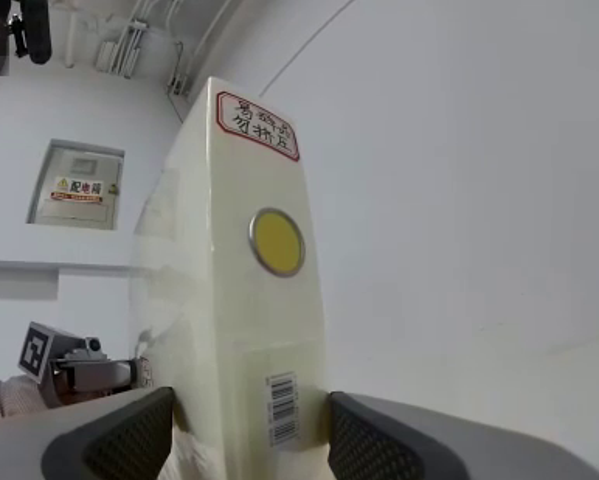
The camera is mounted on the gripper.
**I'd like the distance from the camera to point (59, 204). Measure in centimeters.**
77.6 centimeters

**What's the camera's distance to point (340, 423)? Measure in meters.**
0.069 meters

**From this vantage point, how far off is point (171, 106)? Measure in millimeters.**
1449 millimeters

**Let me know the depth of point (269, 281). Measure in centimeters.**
7.6 centimeters

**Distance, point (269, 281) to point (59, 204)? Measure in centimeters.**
134.2 centimeters

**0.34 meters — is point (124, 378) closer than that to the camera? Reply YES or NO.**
YES

